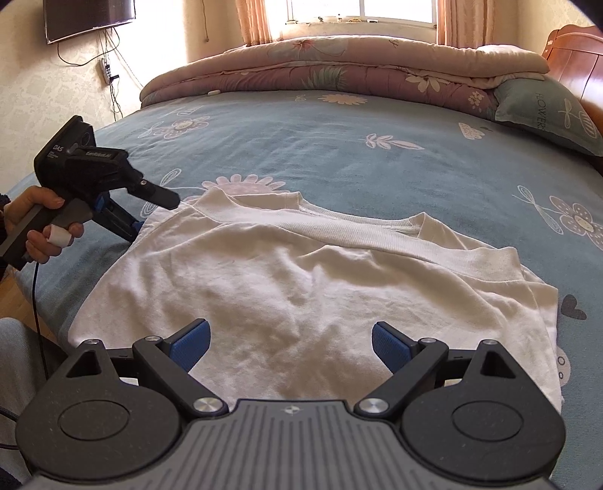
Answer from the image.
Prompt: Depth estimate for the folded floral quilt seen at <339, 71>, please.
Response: The folded floral quilt seen at <339, 71> sits about 81.5 centimetres away.

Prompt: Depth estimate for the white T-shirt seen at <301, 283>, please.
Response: The white T-shirt seen at <301, 283> sits about 22.3 centimetres away.

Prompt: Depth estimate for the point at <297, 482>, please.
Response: The point at <297, 482> sits about 3.7 centimetres away.

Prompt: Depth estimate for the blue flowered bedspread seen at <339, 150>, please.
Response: The blue flowered bedspread seen at <339, 150> sits about 46.0 centimetres away.

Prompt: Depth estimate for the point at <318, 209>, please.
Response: The point at <318, 209> sits about 32.1 centimetres away.

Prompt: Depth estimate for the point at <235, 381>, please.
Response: The point at <235, 381> sits about 17.9 centimetres away.

